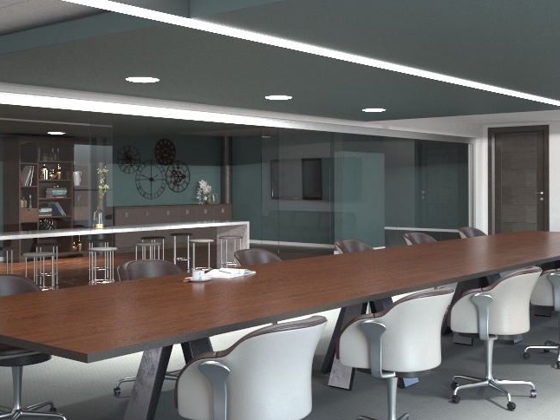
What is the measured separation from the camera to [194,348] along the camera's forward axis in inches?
139

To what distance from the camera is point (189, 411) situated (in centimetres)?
278

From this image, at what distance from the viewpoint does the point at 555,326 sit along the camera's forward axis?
655 cm

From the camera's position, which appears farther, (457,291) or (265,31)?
(457,291)

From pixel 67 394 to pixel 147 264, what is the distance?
2.92 ft

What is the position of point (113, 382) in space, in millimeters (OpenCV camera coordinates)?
(-1034, 1072, 4900)

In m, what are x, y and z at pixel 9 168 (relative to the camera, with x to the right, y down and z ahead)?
(-2.18, -0.33, 6.29)

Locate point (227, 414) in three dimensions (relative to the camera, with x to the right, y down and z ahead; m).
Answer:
(-0.18, 0.71, 2.72)

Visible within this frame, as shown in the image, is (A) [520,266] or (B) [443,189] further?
(B) [443,189]

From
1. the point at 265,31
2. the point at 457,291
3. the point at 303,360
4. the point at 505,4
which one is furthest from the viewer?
the point at 457,291

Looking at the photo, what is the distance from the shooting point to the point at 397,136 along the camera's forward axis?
10684mm

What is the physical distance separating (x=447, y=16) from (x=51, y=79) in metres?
3.43

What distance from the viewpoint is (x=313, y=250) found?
9322 millimetres

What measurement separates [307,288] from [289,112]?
4929 mm

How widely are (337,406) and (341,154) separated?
5.73 metres

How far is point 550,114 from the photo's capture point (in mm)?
10672

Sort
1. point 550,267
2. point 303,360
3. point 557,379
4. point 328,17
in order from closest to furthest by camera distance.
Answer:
point 303,360 → point 328,17 → point 557,379 → point 550,267

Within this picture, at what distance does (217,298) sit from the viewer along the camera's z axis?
3608mm

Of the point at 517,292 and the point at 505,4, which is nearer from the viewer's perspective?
the point at 505,4

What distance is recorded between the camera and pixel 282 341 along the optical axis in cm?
263

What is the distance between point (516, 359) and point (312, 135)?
4.54 m

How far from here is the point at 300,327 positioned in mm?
2647

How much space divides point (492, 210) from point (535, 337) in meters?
6.66
